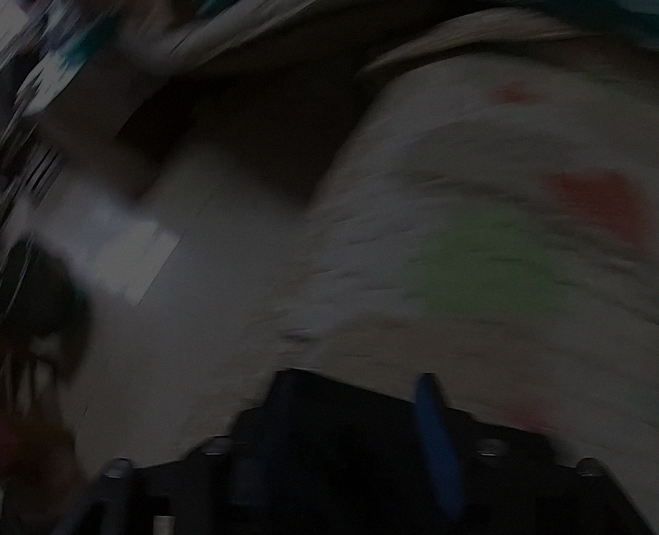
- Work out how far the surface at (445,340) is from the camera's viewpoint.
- Around 18.3 cm.
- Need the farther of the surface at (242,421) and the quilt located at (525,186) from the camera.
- The quilt located at (525,186).
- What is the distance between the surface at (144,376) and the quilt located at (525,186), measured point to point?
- Around 76.2 cm.
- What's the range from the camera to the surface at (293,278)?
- Around 25.2 cm.
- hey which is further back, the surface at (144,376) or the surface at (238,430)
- The surface at (144,376).
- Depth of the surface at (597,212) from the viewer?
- Around 17.9 cm.
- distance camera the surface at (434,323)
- Around 18.9 cm.
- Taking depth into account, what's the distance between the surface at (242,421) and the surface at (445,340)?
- Around 12.8 cm.
